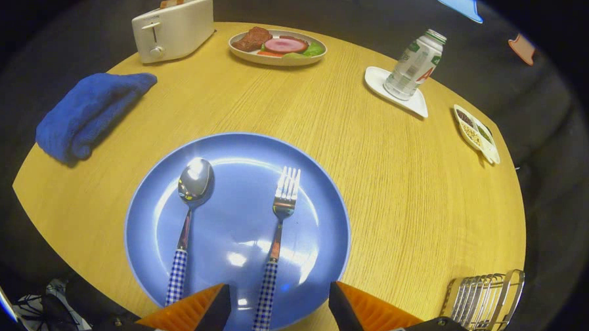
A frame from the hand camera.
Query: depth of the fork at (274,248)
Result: ~176 mm.
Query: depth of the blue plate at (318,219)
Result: ~201 mm.
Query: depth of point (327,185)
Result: ~207 mm.
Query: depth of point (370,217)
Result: ~223 mm.
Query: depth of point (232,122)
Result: ~267 mm.
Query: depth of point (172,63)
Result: ~351 mm.
